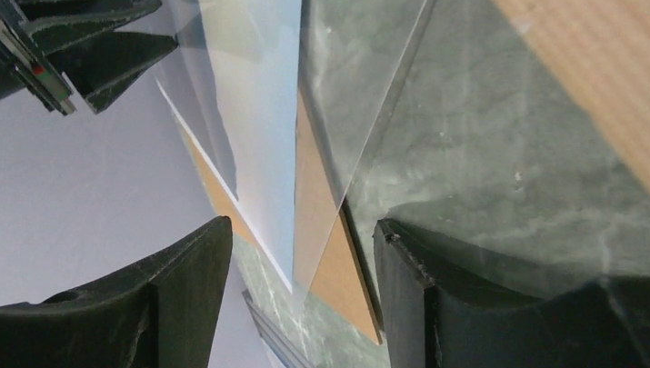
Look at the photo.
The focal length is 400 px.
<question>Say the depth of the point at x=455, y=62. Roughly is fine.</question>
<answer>approx. 4 inches</answer>
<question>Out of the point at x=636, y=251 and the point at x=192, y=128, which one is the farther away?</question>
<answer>the point at x=192, y=128</answer>
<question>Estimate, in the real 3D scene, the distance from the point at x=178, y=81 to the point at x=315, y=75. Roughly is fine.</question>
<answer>approx. 10 inches</answer>
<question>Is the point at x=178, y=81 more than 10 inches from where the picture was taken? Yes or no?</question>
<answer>yes</answer>
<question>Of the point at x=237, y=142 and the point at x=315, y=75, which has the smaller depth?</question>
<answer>the point at x=315, y=75</answer>
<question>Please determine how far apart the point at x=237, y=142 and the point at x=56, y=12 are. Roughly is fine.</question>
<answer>approx. 5 inches</answer>
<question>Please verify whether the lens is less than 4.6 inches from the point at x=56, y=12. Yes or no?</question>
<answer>no</answer>
